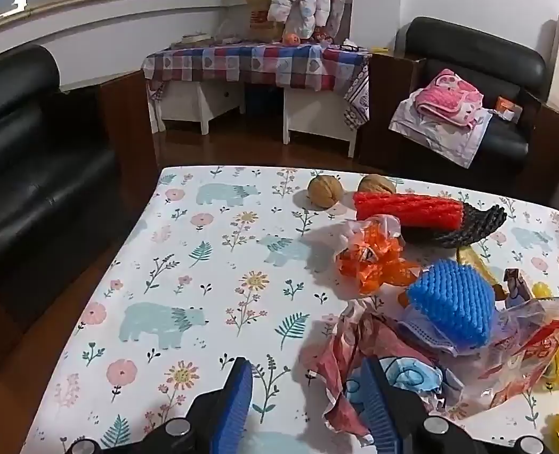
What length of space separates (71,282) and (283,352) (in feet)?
3.077

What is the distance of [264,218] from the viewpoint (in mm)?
316

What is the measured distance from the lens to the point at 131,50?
1577 mm

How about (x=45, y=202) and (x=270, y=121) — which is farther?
(x=270, y=121)

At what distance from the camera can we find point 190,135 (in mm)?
1911

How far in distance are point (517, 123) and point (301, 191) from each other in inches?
57.59

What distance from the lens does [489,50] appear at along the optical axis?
1312 millimetres

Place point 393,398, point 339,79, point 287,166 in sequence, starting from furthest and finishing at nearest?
point 287,166 > point 339,79 > point 393,398

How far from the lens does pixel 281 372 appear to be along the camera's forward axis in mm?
186

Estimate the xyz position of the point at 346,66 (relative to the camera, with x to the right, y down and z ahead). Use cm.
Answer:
(27.1, -71.6, 130.7)

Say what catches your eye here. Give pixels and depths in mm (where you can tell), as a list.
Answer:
- clear snack bag [525, 358]
- orange wrapper [373, 262]: 223 mm
- blue foam net [452, 302]
- floral table [204, 268]: 262 mm

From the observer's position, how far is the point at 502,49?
1.281m

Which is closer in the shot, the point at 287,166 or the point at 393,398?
the point at 393,398

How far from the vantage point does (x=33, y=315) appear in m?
0.738

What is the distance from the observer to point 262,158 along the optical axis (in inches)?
62.87

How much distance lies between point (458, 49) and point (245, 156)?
4.191ft

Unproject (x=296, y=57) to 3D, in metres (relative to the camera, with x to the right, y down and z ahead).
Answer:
(0.061, -0.782, 1.367)

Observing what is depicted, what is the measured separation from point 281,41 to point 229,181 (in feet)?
4.888
